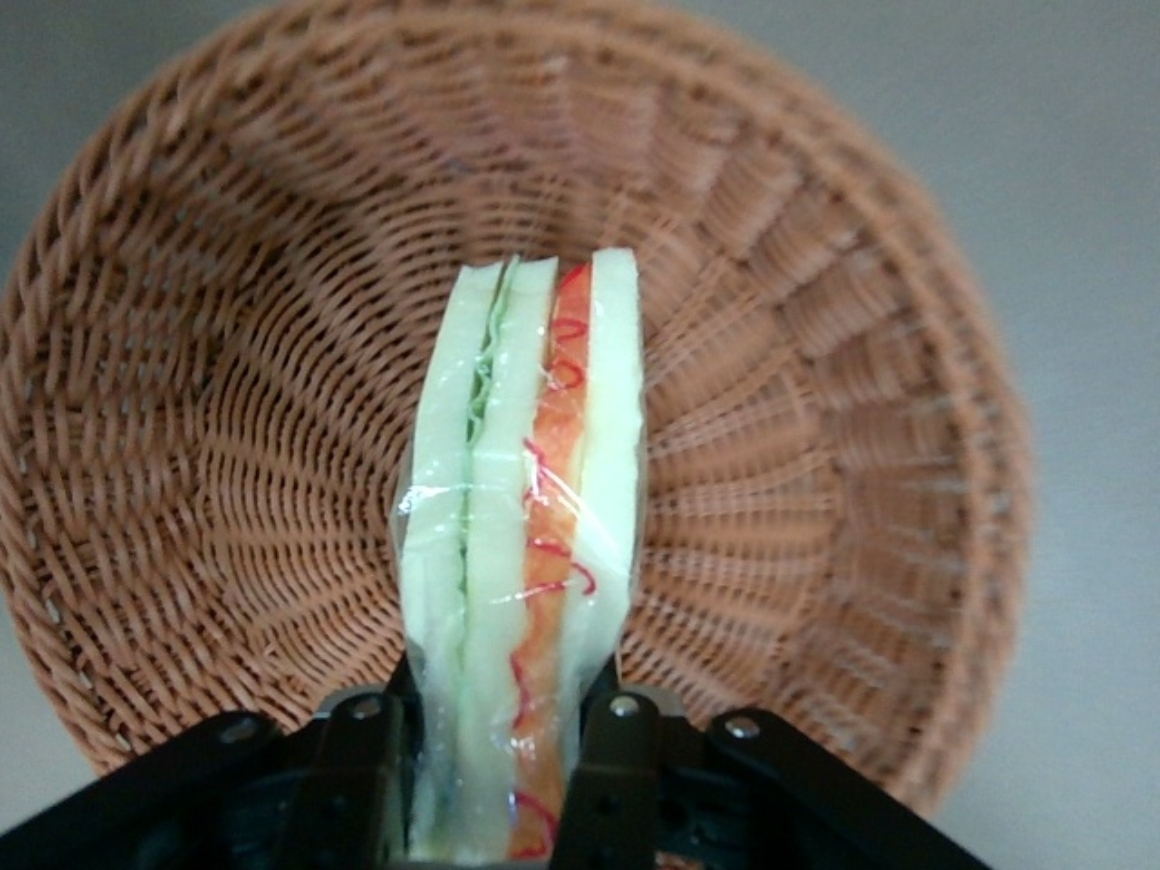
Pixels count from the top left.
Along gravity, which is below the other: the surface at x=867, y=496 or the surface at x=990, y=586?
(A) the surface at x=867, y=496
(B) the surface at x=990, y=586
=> A
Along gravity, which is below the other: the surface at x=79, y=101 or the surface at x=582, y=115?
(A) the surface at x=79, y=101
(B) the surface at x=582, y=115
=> A
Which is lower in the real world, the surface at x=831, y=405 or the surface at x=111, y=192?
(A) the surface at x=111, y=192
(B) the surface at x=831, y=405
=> B
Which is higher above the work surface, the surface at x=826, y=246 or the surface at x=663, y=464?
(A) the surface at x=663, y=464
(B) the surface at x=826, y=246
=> B
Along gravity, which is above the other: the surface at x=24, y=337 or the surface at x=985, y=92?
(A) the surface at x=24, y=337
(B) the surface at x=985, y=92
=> A
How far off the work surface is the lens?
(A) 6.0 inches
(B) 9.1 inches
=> B
